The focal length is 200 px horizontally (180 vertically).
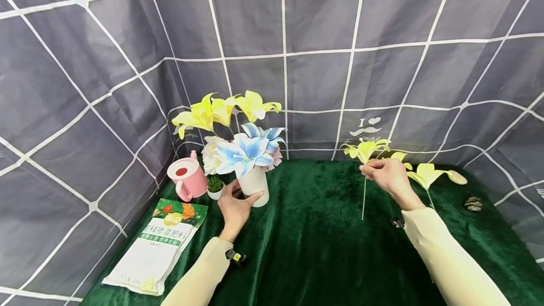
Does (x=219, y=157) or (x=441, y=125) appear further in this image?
(x=441, y=125)

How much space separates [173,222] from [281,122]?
17.65 inches

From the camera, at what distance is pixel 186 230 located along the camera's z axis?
550 millimetres

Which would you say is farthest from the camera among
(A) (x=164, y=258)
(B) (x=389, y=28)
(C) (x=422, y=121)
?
(C) (x=422, y=121)

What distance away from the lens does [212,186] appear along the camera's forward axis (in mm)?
613

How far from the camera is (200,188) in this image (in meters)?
0.652

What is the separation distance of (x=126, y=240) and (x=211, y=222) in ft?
0.789

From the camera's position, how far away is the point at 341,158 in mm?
722

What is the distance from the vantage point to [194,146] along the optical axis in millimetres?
791

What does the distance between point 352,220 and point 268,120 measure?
0.398m

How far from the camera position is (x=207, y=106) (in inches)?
16.28

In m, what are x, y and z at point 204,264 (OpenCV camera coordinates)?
(-0.137, 0.262, 0.427)

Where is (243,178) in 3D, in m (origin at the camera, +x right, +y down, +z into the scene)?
(-0.067, 0.074, 0.519)

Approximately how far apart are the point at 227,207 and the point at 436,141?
2.057 ft

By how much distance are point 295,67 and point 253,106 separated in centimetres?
17.0

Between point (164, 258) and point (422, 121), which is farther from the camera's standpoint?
point (422, 121)

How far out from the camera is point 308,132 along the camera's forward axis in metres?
0.622

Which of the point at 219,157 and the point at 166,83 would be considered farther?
the point at 166,83

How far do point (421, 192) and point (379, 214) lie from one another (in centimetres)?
17.6

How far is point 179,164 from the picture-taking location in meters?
0.623

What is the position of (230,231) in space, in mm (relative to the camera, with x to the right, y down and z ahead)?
(-90, 206, 474)

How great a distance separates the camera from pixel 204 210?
602 millimetres

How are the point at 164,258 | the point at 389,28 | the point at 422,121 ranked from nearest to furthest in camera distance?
the point at 389,28
the point at 164,258
the point at 422,121
